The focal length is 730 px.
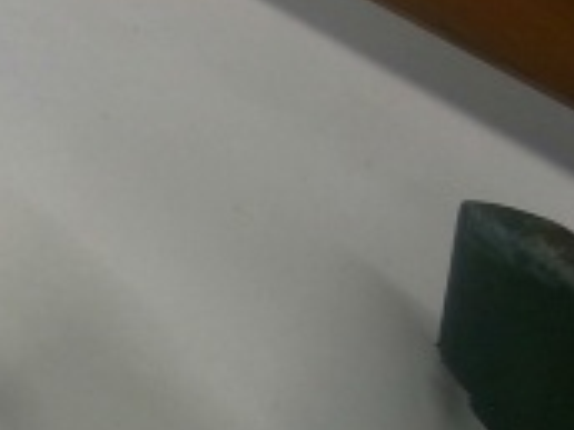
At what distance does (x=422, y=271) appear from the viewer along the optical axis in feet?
0.393

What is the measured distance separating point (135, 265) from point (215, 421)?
2.9 cm

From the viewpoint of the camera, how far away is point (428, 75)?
5.59 inches

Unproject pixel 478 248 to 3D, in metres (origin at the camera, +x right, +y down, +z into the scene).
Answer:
(0.023, 0.004, 0.093)

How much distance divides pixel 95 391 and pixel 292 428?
0.096ft

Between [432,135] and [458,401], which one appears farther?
[432,135]

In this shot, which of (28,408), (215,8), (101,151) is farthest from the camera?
(215,8)

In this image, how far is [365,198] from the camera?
0.126m

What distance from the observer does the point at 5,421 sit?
9.9 centimetres

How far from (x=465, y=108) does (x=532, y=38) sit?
15 millimetres

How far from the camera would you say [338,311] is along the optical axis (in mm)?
115

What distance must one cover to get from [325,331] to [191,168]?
1.45 inches

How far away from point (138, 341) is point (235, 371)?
1.5 centimetres

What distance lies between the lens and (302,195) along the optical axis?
125 millimetres

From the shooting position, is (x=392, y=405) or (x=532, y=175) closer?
(x=392, y=405)

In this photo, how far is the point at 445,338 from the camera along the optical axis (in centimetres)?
11.2

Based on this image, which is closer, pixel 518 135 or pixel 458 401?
pixel 458 401

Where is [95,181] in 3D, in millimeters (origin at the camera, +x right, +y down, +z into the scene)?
(-33, -6, 123)

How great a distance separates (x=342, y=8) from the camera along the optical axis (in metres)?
0.150

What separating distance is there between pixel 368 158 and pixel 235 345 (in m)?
0.042

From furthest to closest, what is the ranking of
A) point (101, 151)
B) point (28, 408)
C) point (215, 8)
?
point (215, 8), point (101, 151), point (28, 408)

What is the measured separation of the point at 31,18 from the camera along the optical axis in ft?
0.466

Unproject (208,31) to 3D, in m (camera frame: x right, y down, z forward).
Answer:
(-0.016, -0.036, 0.144)
